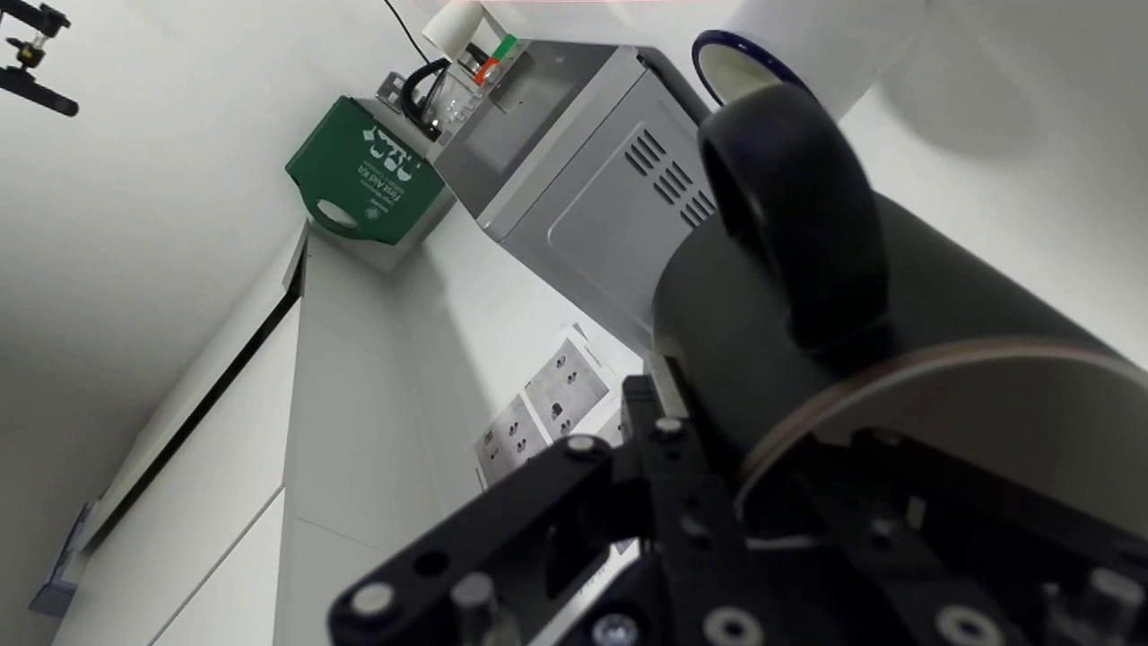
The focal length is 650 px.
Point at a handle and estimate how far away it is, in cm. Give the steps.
Location: (778, 160)
Edge pixels: (743, 97), (859, 328)
Apparent size = sqrt((859 - 743)^2 + (328 - 97)^2) = 258 px
Physical size: about 4.9 cm
Distance from the camera = focal length * physical size / apparent size = 650 * 4.9 / 258 = 12.3 cm
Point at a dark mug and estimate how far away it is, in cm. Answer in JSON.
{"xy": [839, 326], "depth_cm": 11.8}
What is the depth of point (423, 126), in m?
1.225
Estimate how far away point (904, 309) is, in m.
0.118
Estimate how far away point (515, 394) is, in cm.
90.7
